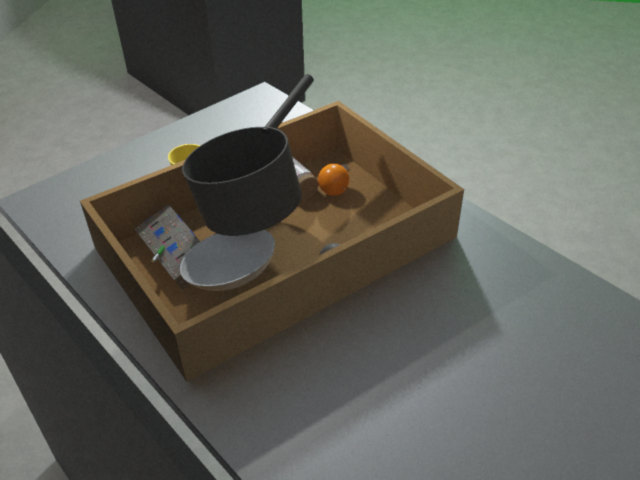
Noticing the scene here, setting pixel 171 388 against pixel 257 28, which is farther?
pixel 257 28

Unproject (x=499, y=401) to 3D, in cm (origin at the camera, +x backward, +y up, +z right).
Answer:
(-108.8, -25.4, 28.3)

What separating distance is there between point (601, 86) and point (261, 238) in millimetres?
2942

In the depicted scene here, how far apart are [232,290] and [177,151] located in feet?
1.219

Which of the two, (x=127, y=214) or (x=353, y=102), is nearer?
(x=127, y=214)

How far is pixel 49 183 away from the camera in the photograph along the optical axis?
1.533 metres

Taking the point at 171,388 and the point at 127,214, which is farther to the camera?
the point at 127,214

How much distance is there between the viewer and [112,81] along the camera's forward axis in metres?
3.738

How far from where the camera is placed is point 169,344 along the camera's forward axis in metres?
1.119

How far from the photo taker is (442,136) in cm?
328.6

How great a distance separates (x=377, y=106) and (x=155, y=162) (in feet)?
6.844

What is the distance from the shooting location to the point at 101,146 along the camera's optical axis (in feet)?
10.750

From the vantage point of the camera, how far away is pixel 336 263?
1.189 metres

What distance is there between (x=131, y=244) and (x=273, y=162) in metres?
0.371

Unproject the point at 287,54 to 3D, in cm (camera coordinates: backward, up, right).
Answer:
(-329.9, 88.5, -15.5)

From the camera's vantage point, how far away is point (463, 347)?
1170 millimetres

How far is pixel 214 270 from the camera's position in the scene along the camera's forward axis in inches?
48.82

